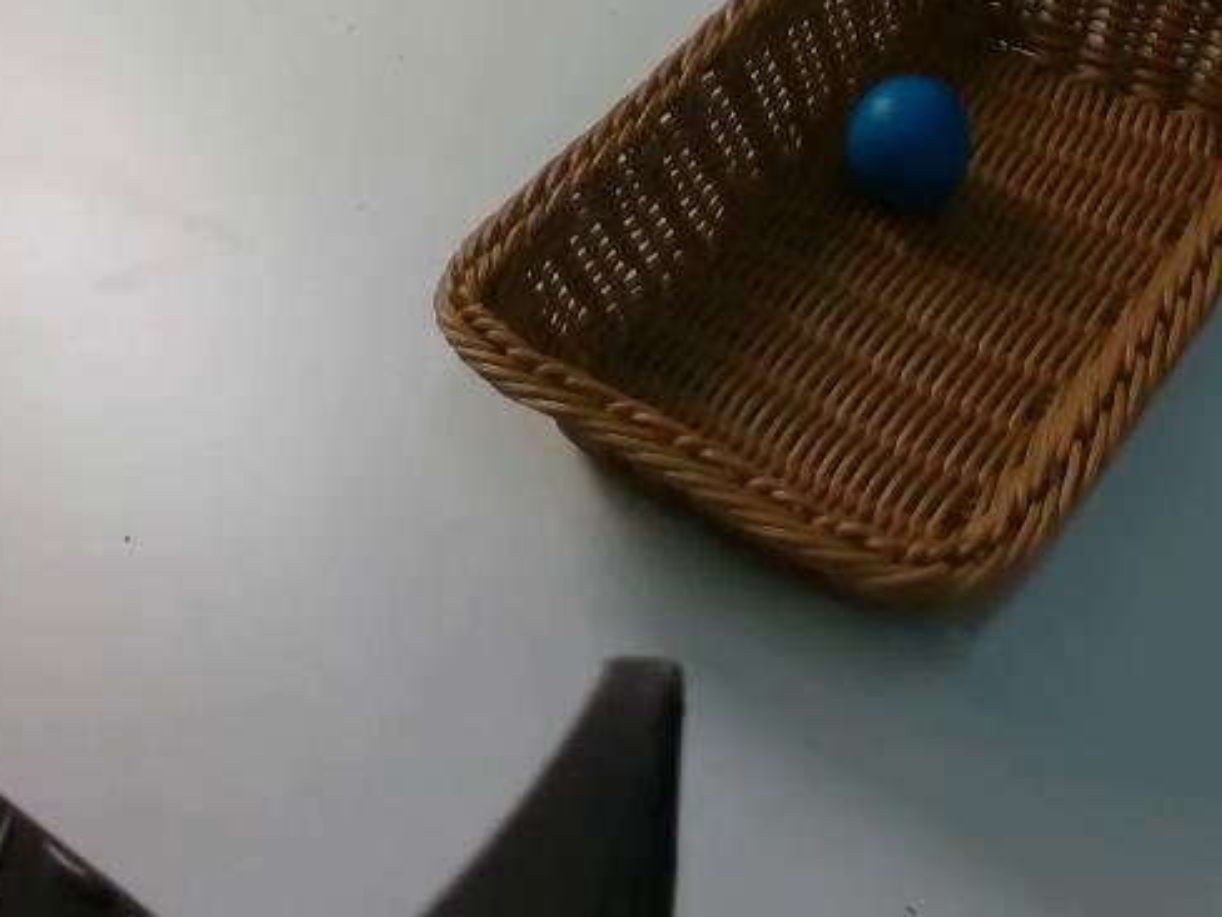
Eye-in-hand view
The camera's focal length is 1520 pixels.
For this photo, is the basket or the ball closer to the camera? -> The basket
2cm wide hole, the ball pass or not
Reply YES or NO. -> NO
